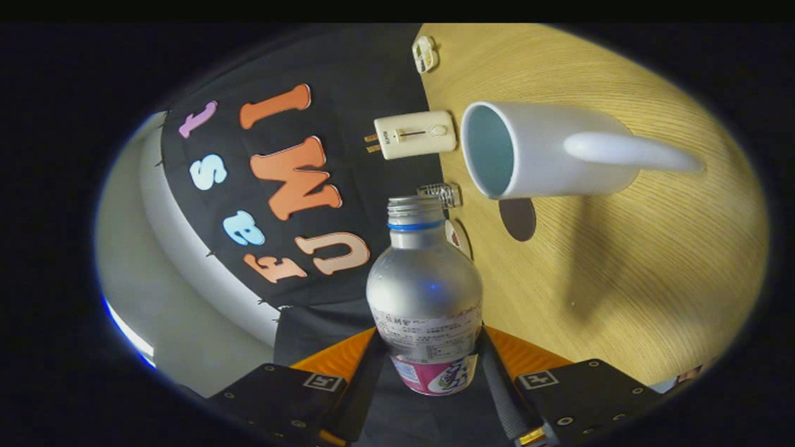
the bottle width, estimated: 6 cm
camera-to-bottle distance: 10 cm
